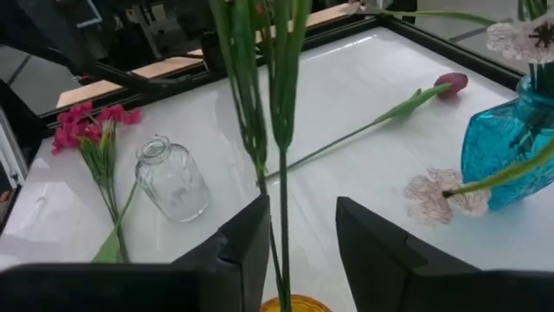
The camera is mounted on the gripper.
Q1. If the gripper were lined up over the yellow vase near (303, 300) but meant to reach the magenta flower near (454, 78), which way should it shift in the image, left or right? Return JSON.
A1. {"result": "right"}

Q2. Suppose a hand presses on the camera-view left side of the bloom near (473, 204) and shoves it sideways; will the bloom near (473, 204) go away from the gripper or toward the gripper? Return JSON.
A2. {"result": "away from the gripper"}

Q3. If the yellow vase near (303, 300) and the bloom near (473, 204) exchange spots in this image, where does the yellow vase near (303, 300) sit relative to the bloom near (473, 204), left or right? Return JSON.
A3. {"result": "right"}

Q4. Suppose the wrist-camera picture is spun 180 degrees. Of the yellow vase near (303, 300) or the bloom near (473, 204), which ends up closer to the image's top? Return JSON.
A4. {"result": "the yellow vase"}

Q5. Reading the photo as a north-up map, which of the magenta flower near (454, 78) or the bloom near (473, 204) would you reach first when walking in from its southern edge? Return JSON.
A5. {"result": "the bloom"}

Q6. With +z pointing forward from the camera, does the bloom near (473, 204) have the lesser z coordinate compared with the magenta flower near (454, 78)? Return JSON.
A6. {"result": "yes"}

